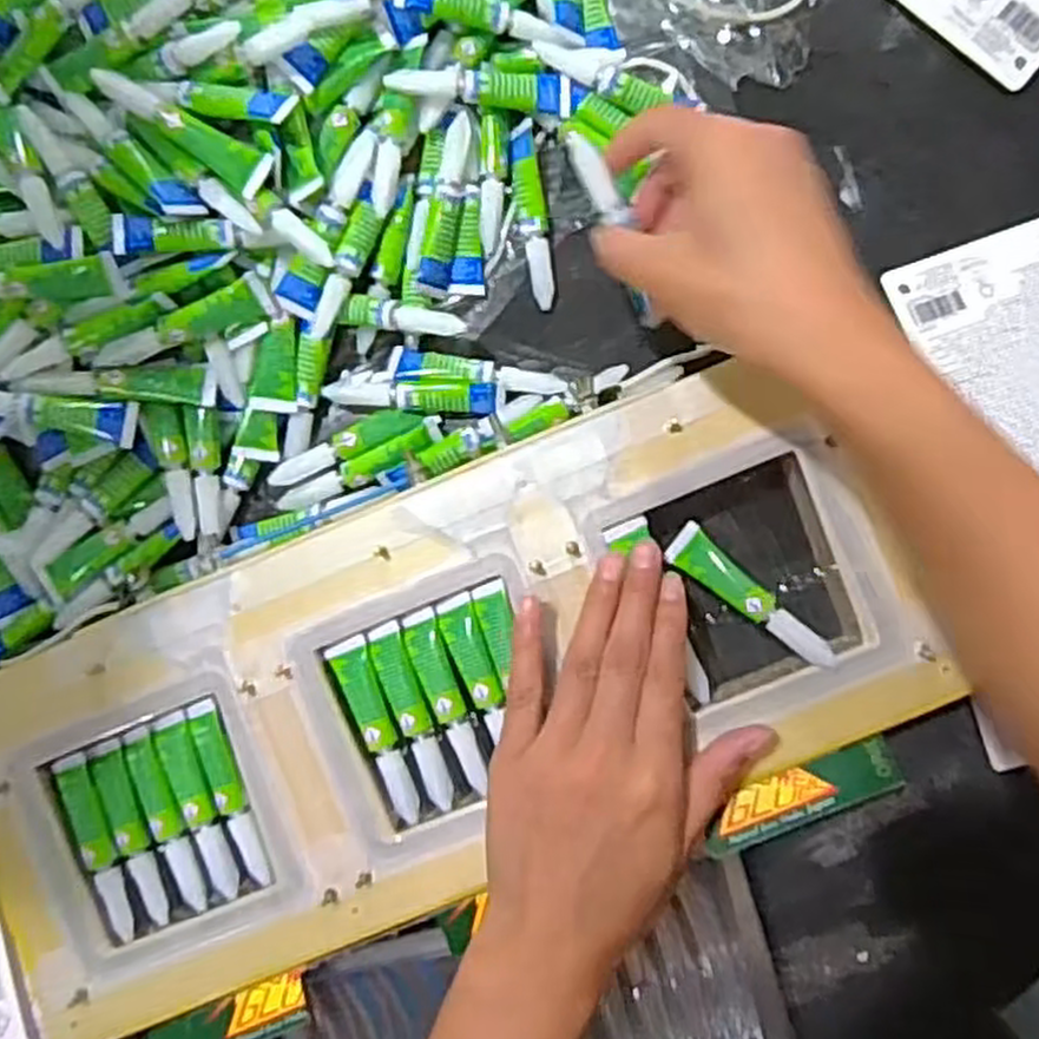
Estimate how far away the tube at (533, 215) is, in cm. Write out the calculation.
Endpoints: (516, 125), (547, 312)
Actual span ≈ 8.8 cm
Span in pixels = √((547 − 516)² + (312 − 125)²) = 190 px
Focal length ≈ 920 px
Distance from the camera = focal length × actual span ÷ span in pixels = 920 × 8.8 ÷ 190 = 42.6 cm
